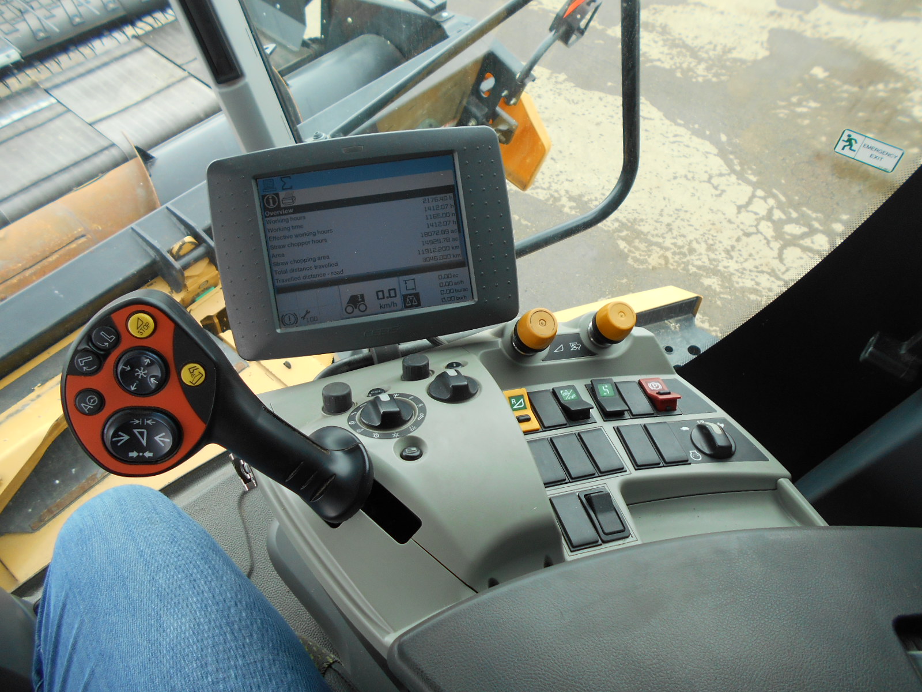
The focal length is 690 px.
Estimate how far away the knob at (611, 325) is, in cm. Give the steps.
Edges: (592, 322), (636, 322)
Actual size ≈ 3.9 cm
Size in the image = 636 − 592 = 44 px
Depth = focal length × actual size / size in the image = 690 × 3.9 / 44 = 61.2 cm
